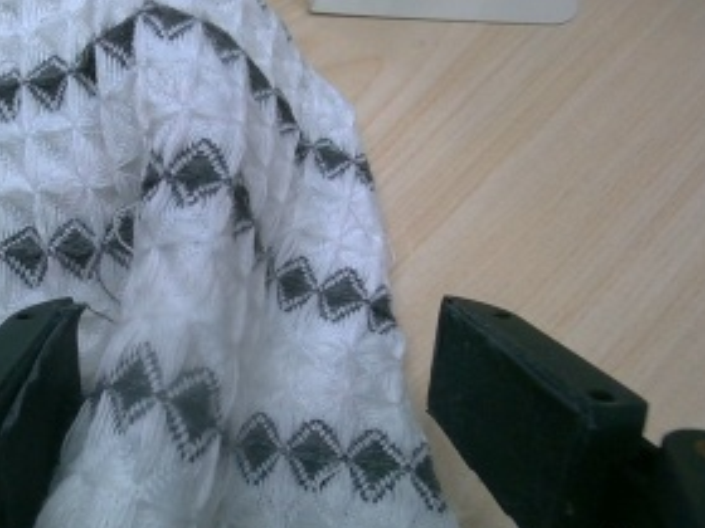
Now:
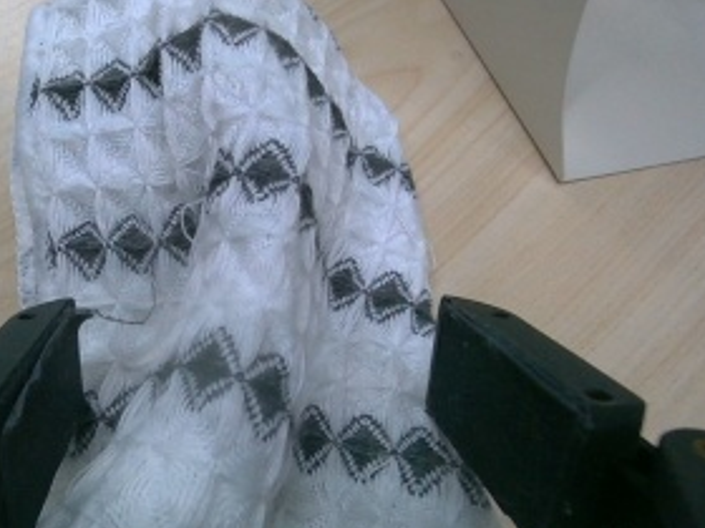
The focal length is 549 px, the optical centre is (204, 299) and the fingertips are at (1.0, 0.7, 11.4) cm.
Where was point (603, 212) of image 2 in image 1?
[568, 199]
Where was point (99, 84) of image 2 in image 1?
[36, 82]
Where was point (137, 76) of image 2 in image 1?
[74, 73]
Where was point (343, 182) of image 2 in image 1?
[291, 178]
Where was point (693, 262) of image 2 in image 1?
[661, 247]
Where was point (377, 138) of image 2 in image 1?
[331, 130]
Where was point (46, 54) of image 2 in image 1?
out of view
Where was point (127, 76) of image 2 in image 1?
[64, 74]
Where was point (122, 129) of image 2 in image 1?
[59, 129]
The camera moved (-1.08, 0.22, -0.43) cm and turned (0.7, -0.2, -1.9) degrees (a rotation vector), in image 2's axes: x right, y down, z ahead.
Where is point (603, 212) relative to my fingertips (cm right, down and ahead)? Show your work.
In image 1: (568, 199)
Lens distortion: small
Corrected for the turn = (568, 199) rotated by (-0.7, 0.2, 1.9) degrees = (573, 218)
Disparity in x = 573 - 603 = -30 px
Pixels from centre = 573 - 204 = 369 px
Depth = (focal length · move right - pixels from centre · move ahead) / disparity = (549 · (-1.08) - 369 · (-0.43)) / (-30) = (-592.92 - (-158.67)) / (-30) = -434.25 / (-30) = 14.5 cm
Right of the camera ≈ 10.7 cm
Down from the camera ≈ -2.3 cm
From the fingertips = (right, down, depth) - fingertips = (10.7, -2.3, 14.5) - (1.0, 0.7, 11.4) = (9.7, -3.0, 3.1) cm
Between the fingers? no
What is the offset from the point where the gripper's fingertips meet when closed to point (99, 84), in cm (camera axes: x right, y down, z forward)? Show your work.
In image 1: (36, 82)
Lens distortion: small
Corrected for the turn = (36, 82) rotated by (-0.7, 0.2, 1.9) degrees = (46, 85)
Disparity in x = 46 - 99 = -53 px
Pixels from centre = 46 - 204 = -158 px
Depth = (focal length · move right - pixels from centre · move ahead) / disparity = (549 · (-1.08) - (-158) · (-0.43)) / (-53) = (-592.92 - 67.94) / (-53) = -660.86 / (-53) = 12.5 cm
Right of the camera = (x - centre x) · depth / focal length = (99 - 204) · 12.5 / 549 = -2.4 cm
Down from the camera = (y - centre y) · depth / focal length = (84 - 299) · 12.5 / 549 = -4.9 cm
From the fingertips = (right, down, depth) - fingertips = (-2.4, -4.9, 12.5) - (1.0, 0.7, 11.4) = (-3.4, -5.6, 1.1) cm
Between the fingers? no
